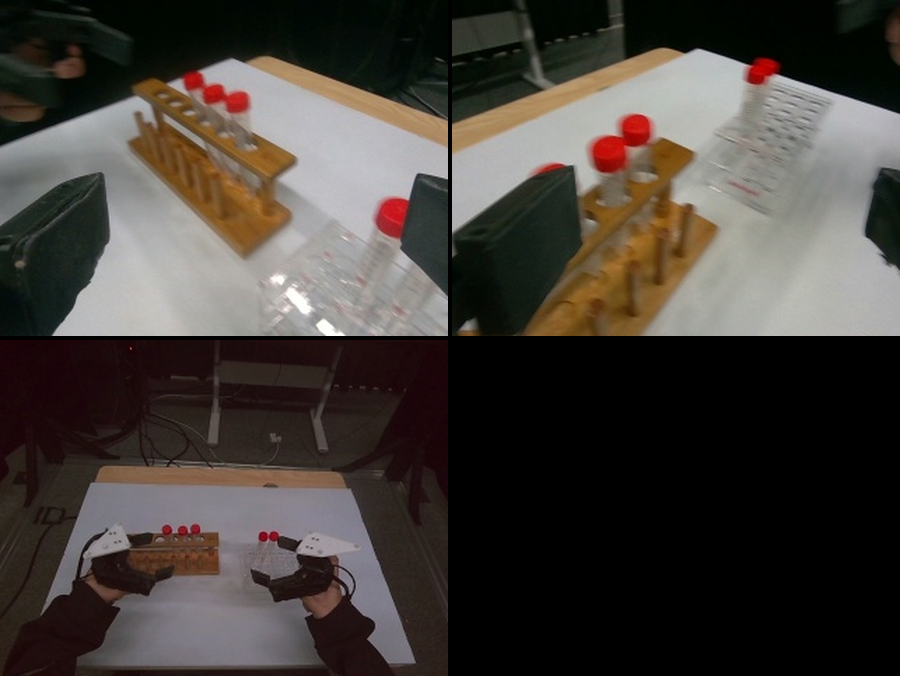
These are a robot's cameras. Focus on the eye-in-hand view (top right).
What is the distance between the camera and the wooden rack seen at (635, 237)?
roughly 26.3 centimetres
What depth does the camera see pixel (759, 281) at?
roughly 25.4 centimetres
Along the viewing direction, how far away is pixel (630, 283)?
roughly 18.6 centimetres
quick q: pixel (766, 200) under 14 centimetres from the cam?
no
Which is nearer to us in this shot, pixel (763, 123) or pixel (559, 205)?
pixel (559, 205)
